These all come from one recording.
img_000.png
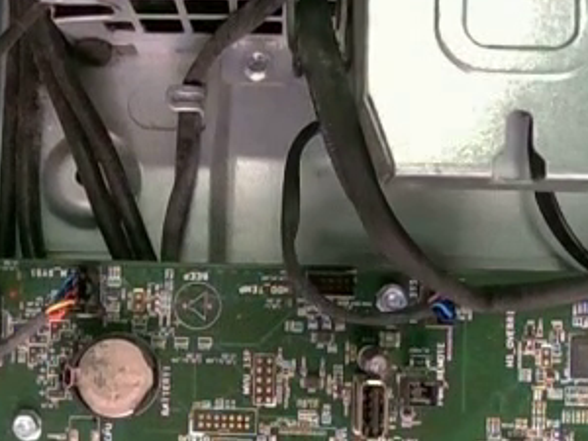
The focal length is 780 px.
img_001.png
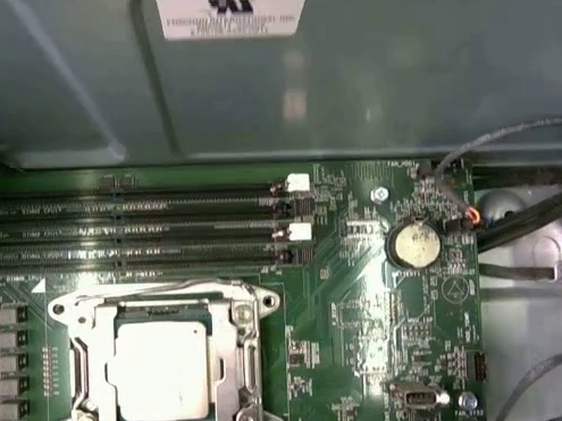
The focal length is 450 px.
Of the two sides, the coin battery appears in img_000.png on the left.
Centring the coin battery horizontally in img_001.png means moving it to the left.
